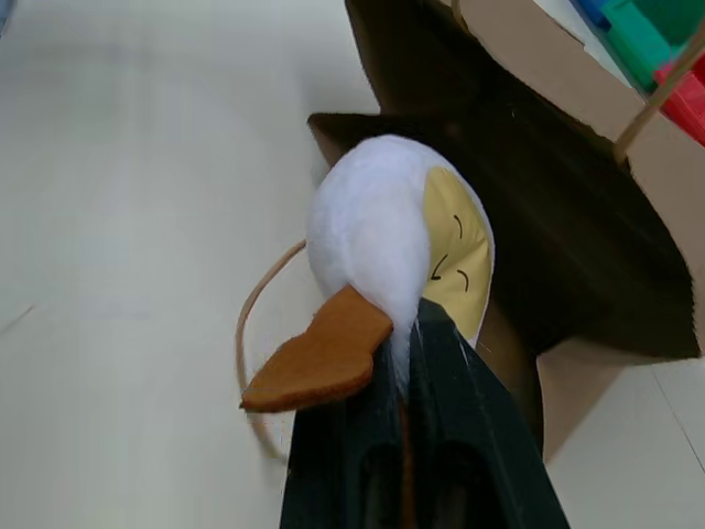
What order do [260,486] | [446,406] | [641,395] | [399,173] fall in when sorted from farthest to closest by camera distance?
[641,395] > [260,486] > [399,173] > [446,406]

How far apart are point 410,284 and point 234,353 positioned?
167mm

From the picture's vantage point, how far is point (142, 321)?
21.6 cm

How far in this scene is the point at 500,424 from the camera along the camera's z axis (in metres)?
0.060

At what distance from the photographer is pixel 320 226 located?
0.087 meters

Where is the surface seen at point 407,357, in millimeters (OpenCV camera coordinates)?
(10, 15, 69)

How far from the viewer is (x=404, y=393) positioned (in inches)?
2.66

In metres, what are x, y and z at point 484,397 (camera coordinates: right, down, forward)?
(0.020, 0.019, 0.062)

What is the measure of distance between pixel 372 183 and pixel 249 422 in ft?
0.516

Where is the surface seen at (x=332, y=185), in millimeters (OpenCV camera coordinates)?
(-3, -17, 95)

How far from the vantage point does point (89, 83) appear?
11.18 inches

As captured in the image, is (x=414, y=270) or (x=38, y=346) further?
(x=38, y=346)

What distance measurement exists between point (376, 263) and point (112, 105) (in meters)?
0.278

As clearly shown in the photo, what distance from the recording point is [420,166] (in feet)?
0.356

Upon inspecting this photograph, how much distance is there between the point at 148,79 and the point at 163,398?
0.221 m

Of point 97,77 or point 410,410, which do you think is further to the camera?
point 97,77

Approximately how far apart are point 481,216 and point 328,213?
0.067m

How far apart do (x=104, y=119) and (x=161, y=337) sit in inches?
6.03

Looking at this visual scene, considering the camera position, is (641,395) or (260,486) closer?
(260,486)

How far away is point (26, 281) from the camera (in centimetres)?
21.0

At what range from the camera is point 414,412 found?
6.4cm

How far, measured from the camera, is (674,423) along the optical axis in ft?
0.917

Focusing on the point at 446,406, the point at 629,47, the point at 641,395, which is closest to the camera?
the point at 446,406
